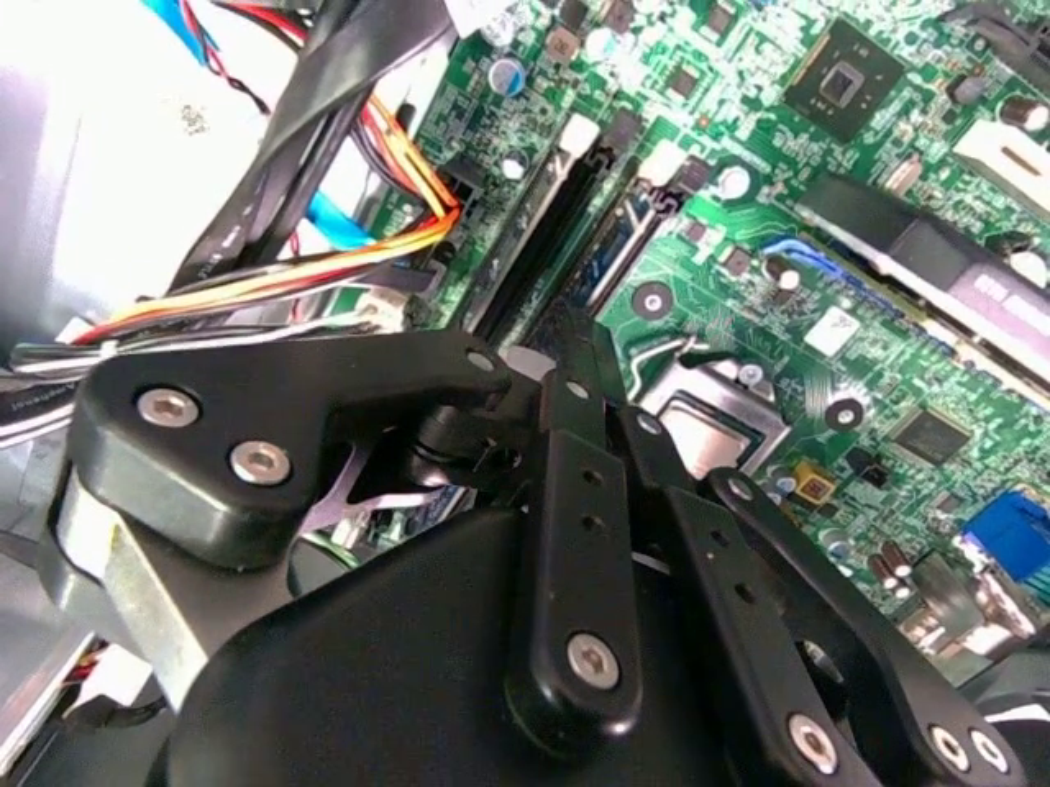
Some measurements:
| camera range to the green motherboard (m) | 0.158 |
